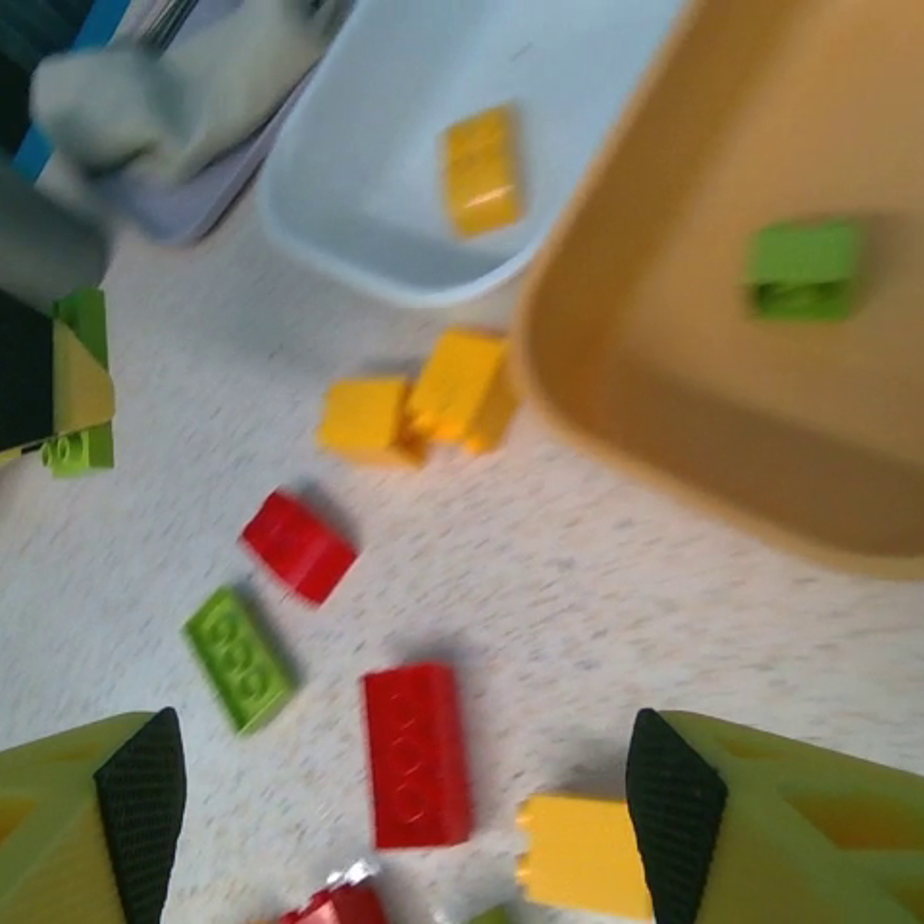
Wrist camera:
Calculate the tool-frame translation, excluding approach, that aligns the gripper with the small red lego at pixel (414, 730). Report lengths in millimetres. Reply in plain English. Shift 6 millimetres right and 138 millimetres down.
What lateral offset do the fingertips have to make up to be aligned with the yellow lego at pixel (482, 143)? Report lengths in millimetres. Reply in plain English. Close to 38 millimetres right.
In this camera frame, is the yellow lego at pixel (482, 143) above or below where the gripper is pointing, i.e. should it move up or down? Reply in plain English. Needs to go up.
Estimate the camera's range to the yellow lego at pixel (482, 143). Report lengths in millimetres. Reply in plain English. Maybe 350 millimetres.
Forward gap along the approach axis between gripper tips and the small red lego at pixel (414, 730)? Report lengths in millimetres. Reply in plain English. 139 millimetres.
